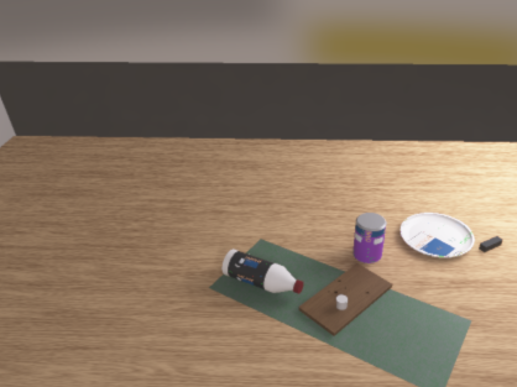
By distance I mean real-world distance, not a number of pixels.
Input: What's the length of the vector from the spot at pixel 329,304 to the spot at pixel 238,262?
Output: 23.2 cm
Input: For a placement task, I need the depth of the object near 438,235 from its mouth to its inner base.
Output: 1.2 cm
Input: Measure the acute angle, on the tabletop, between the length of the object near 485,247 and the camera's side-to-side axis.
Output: 26°
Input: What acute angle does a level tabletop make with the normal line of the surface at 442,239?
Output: 90°
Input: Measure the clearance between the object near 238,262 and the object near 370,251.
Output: 17.8 cm
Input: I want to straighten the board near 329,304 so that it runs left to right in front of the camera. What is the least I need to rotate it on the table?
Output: 41°
